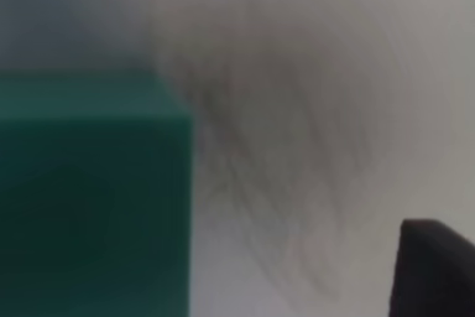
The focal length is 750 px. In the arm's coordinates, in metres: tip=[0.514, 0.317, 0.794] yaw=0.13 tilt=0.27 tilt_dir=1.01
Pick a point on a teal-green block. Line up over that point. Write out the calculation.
Teal-green block: pixel (78, 160)
Spot straight below the gripper: (163, 219)
Offset right in the picture ≈ -0.016 m
Offset up in the picture ≈ 0.012 m
Picture right, in the arm's axes = (cos(yaw), sin(yaw)) = (cos(0.13), sin(0.13)) = (0.992, 0.130)
Picture up, in the arm's axes = (-sin(yaw), cos(yaw)) = (-0.130, 0.992)
Move = offset right * picture right + offset up * picture up = -0.016 * (0.992, 0.130) + 0.012 * (-0.130, 0.992) = (-0.017, 0.010) m
Target = tip + move = (0.514, 0.317) + (-0.017, 0.010) = (0.497, 0.327) m
Length of the move = sqrt((-0.017)^2 + 0.010^2) = 0.01972 m
Lined up before moving (within 0.02 m)? 0.01972 < 0.02, so yes
